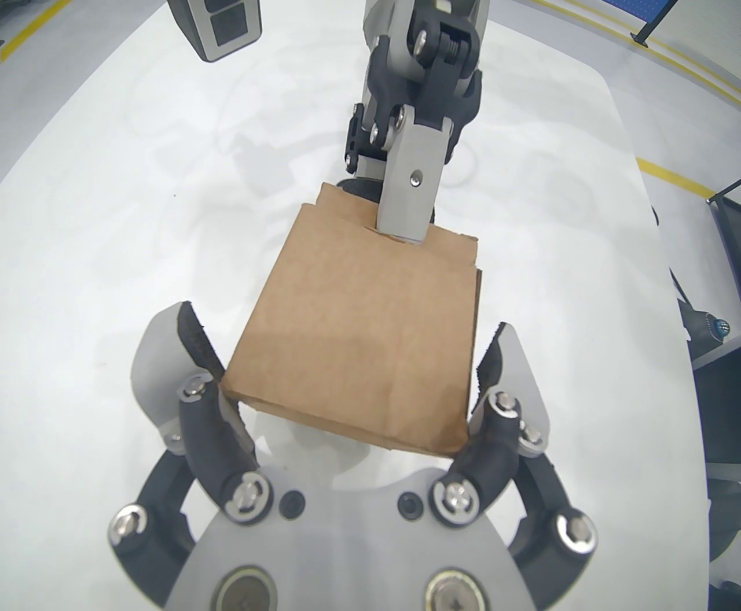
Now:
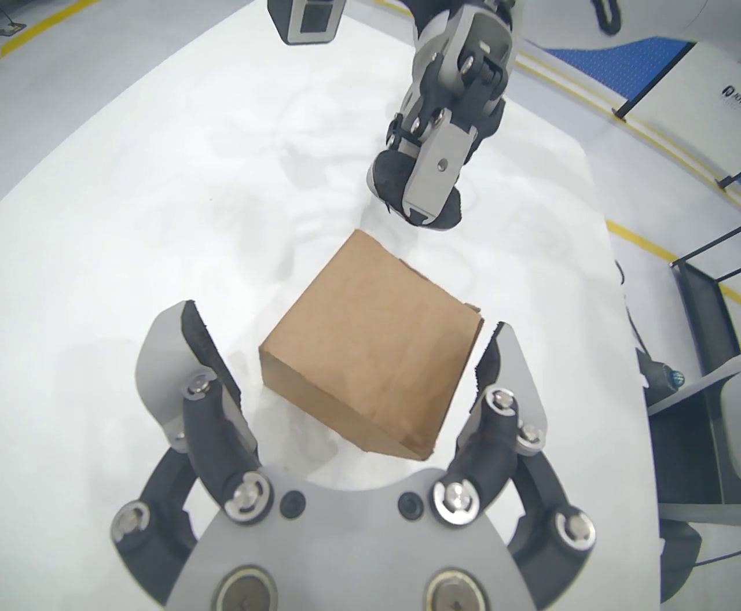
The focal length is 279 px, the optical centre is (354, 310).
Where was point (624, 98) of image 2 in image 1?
[642, 21]
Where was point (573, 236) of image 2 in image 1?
[599, 184]
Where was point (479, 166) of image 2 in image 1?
[484, 115]
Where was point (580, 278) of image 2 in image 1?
[610, 233]
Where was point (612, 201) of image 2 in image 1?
[640, 136]
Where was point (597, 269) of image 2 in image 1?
[630, 221]
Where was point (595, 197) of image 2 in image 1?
[622, 135]
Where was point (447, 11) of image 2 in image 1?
out of view
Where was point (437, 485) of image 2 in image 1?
on the gripper
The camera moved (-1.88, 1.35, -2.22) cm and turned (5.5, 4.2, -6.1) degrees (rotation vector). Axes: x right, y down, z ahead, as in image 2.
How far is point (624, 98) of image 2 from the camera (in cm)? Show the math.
Same point in image 1: (642, 21)
Lens distortion: too large to triangulate
Estimated depth ≈ 210.3 cm
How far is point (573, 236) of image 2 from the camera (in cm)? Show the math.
Same point in image 1: (599, 184)
Lens distortion: too large to triangulate
Estimated depth ≈ 34.6 cm
